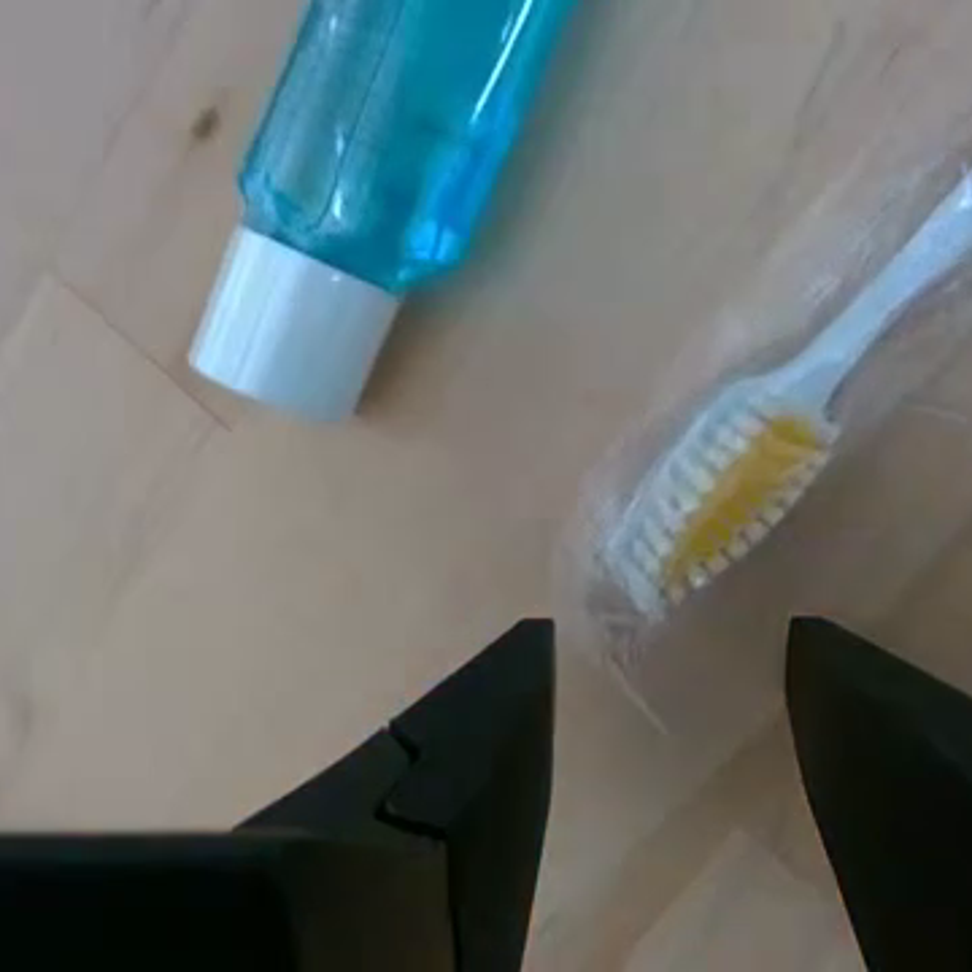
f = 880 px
In the gripper's own frame, where vertically is the wrapped orange-handled toothbrush at pixel column 900, row 298 compared with the gripper's line of pointing?
A. up 1.7 inches
B. down 1.7 inches
Answer: A. up 1.7 inches
In the gripper's own frame, where vertically is the teal toothpaste tube at pixel column 376, row 163 compared with the gripper's line of pointing?
A. down 2.2 inches
B. up 2.2 inches
Answer: B. up 2.2 inches
Determine if the teal toothpaste tube at pixel column 376, row 163 is positioned left of the end effector.
A. No
B. Yes
Answer: B. Yes
In order to align with the wrapped orange-handled toothbrush at pixel column 900, row 298, should the arm translate left or right?
A. left
B. right
Answer: B. right
